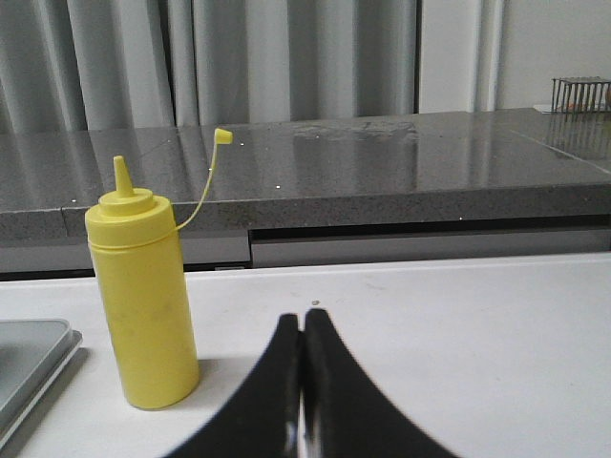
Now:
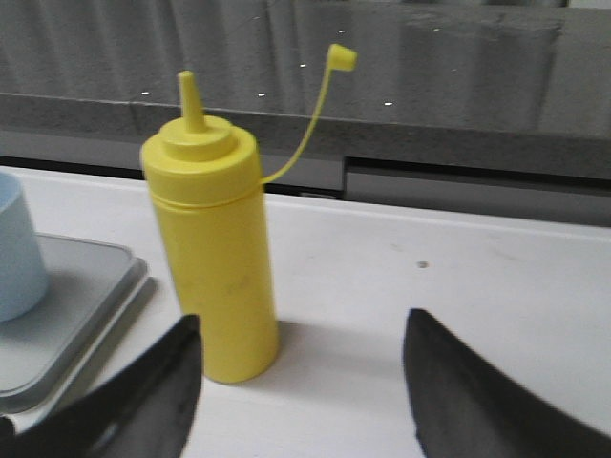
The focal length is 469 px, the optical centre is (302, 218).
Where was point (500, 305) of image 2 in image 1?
[376, 321]
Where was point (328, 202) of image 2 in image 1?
[239, 271]
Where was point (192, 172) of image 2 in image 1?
[120, 221]
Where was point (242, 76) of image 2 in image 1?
[158, 181]
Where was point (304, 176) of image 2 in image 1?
[217, 254]
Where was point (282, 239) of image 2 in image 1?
[201, 302]
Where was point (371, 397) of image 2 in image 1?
hidden
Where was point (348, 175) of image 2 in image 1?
[253, 246]
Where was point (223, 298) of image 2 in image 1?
[150, 323]
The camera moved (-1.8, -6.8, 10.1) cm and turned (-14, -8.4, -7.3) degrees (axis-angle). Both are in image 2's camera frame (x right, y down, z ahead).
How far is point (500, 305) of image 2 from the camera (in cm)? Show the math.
In image 1: (376, 321)
Lens distortion: small
Corrected for the turn = (376, 321) rotated by (14, 8.4, 7.3) degrees = (439, 219)
Disparity in y = 219 - 305 = -86 px
Pixels from centre = 219 - 218 = 1 px
Depth = (focal length · move down - pixels from centre · move ahead) / disparity = (469 · (-6.8) - 1 · 10.1) / (-86) = (-3189.2 - 10.1) / (-86) = -3199.3 / (-86) = 37.2 cm
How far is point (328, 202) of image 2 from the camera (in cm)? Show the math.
In image 1: (239, 271)
Lens distortion: small
Corrected for the turn = (239, 271) rotated by (14, 8.4, 7.3) degrees = (309, 152)
Disparity in y = 152 - 202 = -50 px
Pixels from centre = 152 - 218 = -66 px
Depth = (focal length · move down - pixels from centre · move ahead) / disparity = (469 · (-6.8) - (-66) · 10.1) / (-50) = (-3189.2 - (-666.6)) / (-50) = -2522.6 / (-50) = 50.5 cm
